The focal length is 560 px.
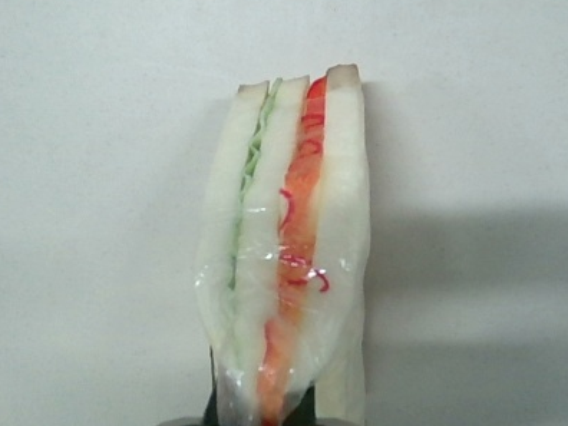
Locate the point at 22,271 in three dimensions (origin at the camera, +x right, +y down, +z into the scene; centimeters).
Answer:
(-11.6, 2.6, 25.2)

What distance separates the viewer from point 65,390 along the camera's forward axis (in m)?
0.258

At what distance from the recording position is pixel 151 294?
0.245m

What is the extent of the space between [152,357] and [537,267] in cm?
16.8

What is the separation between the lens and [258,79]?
0.734 feet

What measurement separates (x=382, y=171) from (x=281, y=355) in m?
0.108

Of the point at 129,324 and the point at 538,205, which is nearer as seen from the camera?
the point at 538,205

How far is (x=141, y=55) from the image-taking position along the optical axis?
0.230 meters

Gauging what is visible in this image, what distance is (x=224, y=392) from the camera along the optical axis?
0.137 metres

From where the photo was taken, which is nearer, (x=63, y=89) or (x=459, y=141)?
(x=459, y=141)

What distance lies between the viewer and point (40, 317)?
0.834 ft

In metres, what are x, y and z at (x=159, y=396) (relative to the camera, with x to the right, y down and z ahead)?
(-0.055, 0.082, 0.252)

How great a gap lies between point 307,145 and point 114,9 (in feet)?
0.379

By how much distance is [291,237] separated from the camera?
149 mm

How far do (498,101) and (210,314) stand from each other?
0.140 meters

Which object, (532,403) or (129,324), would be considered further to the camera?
(129,324)

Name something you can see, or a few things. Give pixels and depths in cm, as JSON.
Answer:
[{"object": "tray", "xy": [36, 151], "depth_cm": 24.2}, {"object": "sandwich", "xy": [286, 251], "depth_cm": 14.7}]

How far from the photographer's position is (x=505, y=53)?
208mm
